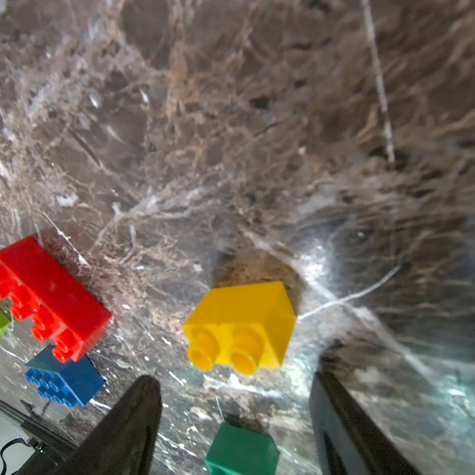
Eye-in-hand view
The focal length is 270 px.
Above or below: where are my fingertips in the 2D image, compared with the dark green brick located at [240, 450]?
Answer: Above.
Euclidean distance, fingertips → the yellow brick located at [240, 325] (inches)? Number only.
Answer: 1
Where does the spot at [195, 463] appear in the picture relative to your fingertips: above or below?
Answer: Below.
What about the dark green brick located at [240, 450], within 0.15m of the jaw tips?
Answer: Yes.
